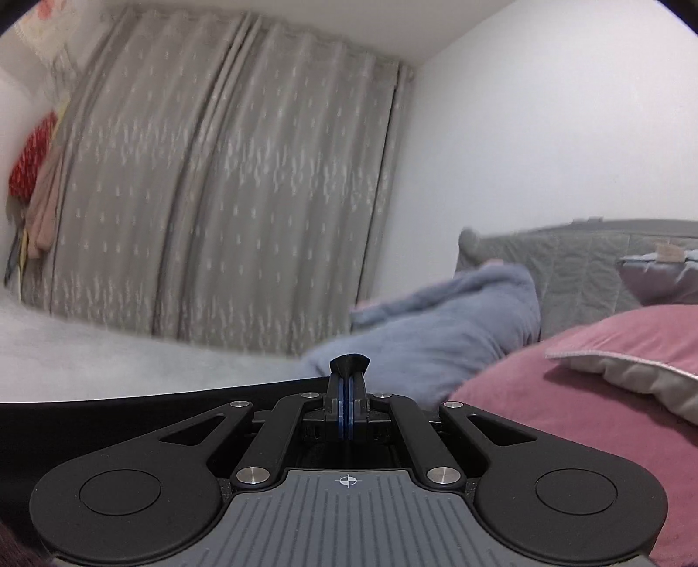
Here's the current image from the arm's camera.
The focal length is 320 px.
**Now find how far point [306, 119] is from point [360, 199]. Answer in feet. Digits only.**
1.9

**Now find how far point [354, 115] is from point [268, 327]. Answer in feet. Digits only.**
4.4

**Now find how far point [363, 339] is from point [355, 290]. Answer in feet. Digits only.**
3.9

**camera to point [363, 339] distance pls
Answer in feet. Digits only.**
2.3

